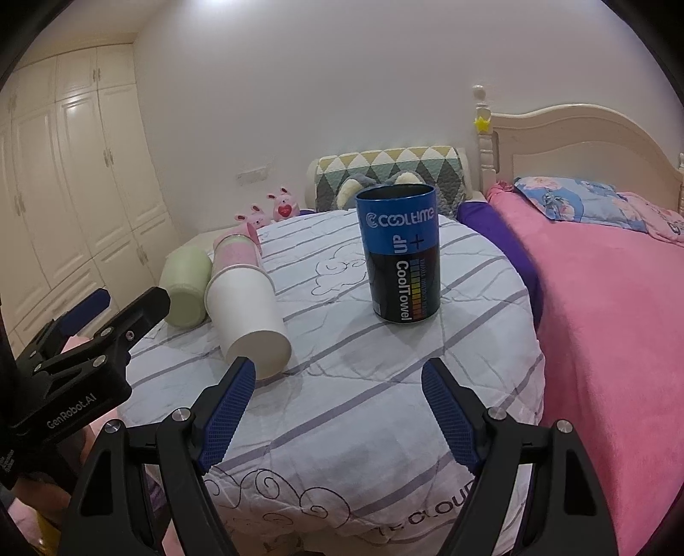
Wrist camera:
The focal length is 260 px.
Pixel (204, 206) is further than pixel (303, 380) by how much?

146.5 centimeters.

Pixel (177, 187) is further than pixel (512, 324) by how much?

143.4 centimeters.

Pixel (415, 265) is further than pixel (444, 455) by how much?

6.7 centimeters.

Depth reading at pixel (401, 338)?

20.5 centimeters.

